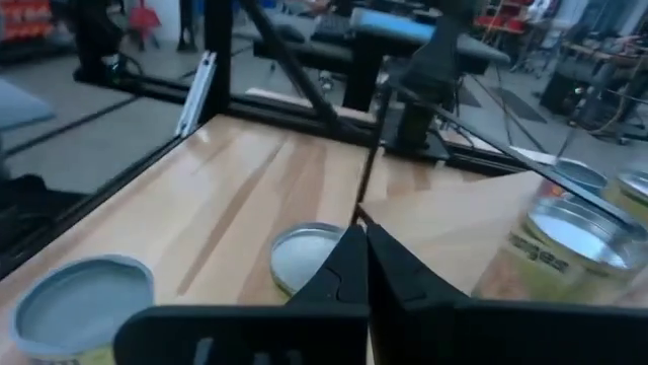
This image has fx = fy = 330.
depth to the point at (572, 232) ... 21.2 centimeters
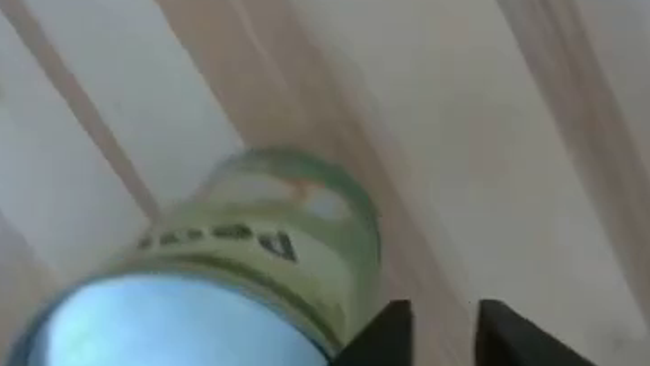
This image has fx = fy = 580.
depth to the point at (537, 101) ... 17.3 centimeters
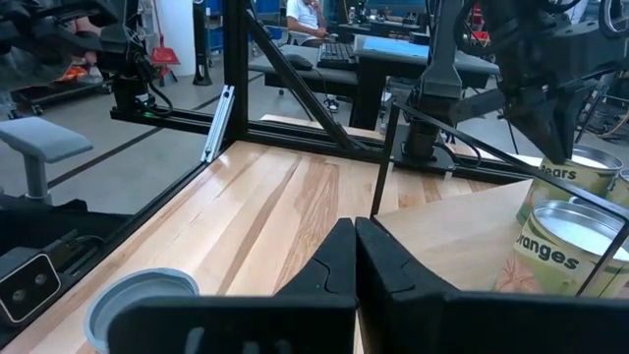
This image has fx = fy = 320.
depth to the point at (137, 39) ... 61.4 centimeters
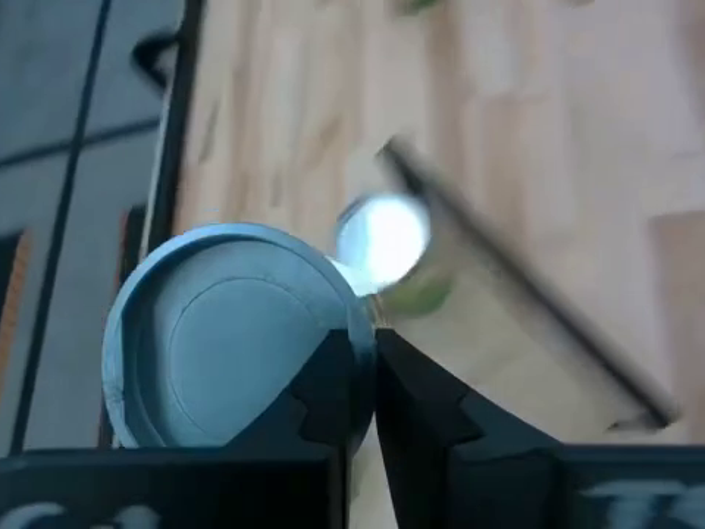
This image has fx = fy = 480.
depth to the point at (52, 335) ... 180.1 centimeters
